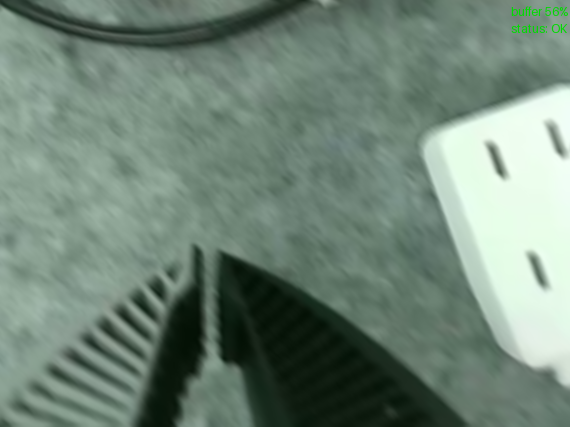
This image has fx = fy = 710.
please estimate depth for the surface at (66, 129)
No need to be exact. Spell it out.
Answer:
sixteen centimetres
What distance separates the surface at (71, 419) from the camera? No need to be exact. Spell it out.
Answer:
nine centimetres
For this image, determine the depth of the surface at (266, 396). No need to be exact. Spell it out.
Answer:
ten centimetres
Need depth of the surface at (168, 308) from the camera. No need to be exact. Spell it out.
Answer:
eleven centimetres
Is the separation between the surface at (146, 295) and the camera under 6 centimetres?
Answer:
no
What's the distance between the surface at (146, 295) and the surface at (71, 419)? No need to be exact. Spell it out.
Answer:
three centimetres
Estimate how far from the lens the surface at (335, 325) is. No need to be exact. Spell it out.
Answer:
eleven centimetres
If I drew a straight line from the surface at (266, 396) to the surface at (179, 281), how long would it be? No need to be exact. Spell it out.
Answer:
three centimetres
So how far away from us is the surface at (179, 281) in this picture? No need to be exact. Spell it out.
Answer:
twelve centimetres
